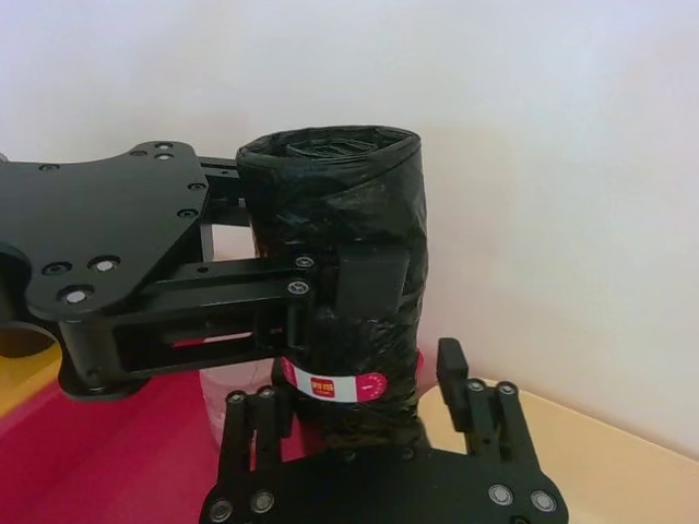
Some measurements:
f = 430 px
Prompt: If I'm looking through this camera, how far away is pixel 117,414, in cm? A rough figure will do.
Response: 28 centimetres or so.

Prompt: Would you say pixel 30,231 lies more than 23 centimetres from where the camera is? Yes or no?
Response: no

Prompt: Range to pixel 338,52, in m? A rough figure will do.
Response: Pixel 338,52 sits about 0.24 metres away.

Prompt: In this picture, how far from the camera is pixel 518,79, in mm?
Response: 200 millimetres, roughly.

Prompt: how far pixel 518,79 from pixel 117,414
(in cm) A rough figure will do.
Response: approx 31 centimetres

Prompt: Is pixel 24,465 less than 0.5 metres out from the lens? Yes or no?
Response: yes

